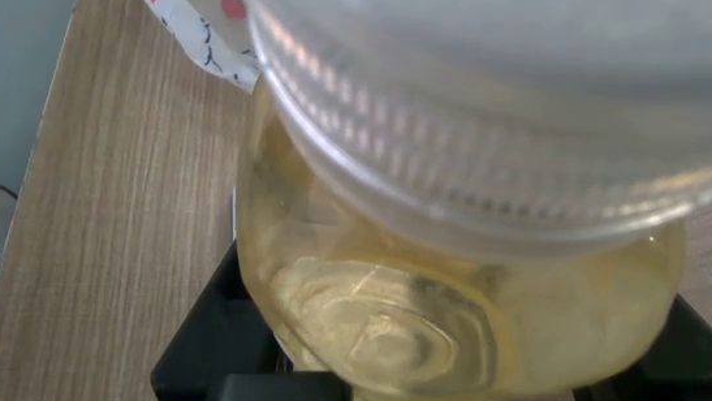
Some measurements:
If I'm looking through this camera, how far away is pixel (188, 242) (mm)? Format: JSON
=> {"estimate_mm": 243}
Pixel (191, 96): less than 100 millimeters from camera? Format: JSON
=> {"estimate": false}
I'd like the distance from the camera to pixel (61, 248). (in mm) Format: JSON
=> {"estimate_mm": 217}
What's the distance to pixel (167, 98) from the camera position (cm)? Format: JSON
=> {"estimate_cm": 27.7}
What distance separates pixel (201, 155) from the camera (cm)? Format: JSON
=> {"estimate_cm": 27.0}
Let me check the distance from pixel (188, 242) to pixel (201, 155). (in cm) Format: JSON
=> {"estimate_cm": 5.8}
